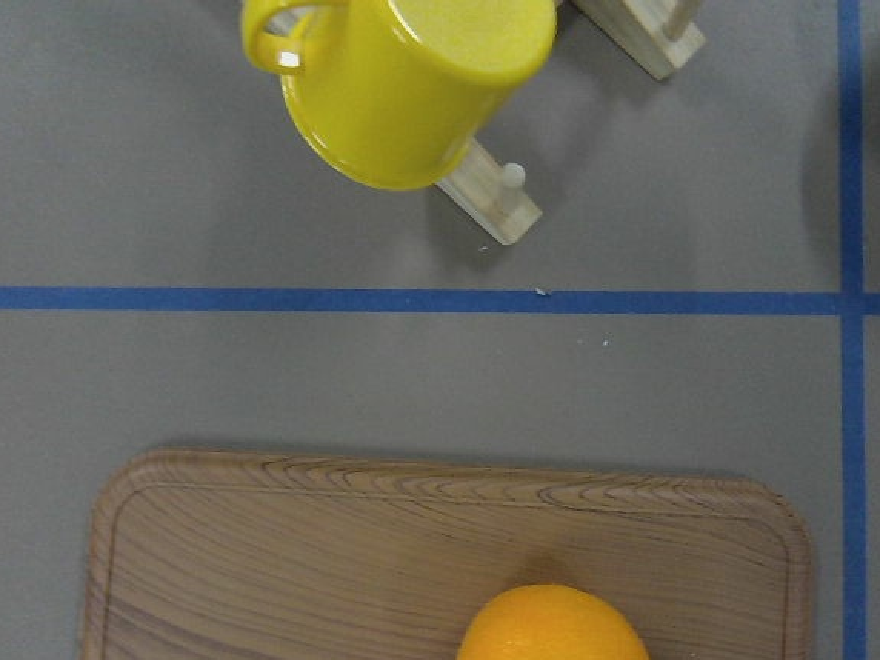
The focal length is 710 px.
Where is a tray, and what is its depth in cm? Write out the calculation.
Pixel: (274, 596)
Opposite edges: (86, 594), (810, 594)
Size in pixels = 810 − 86 = 724 px
Physical size ≈ 30.7 cm
Depth = focal length × physical size ÷ size in pixels = 710 × 30.7 ÷ 724 = 30.1 cm
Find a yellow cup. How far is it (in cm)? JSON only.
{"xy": [394, 83], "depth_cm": 21.7}
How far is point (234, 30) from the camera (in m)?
0.321
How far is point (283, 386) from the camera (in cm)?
31.6
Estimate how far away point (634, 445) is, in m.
0.315
